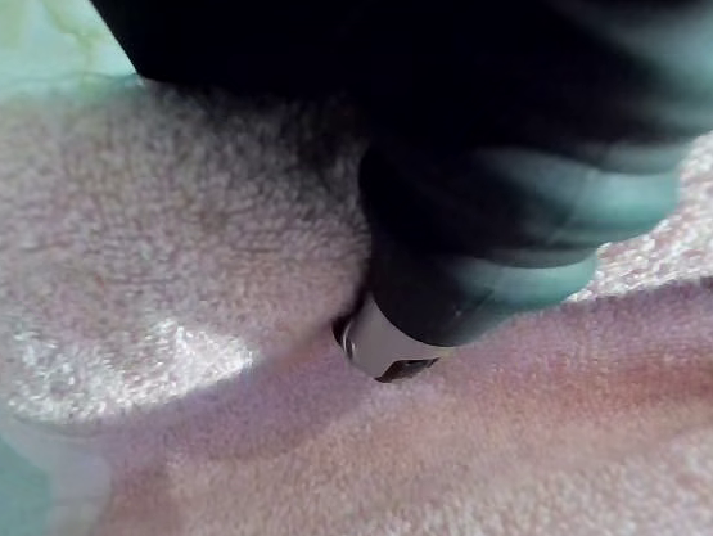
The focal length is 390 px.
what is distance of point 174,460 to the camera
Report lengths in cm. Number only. 13.3
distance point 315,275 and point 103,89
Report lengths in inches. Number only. 2.7
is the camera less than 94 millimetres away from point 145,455 nope
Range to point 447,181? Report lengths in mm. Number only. 71
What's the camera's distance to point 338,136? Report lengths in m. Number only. 0.094
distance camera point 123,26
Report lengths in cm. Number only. 9.8
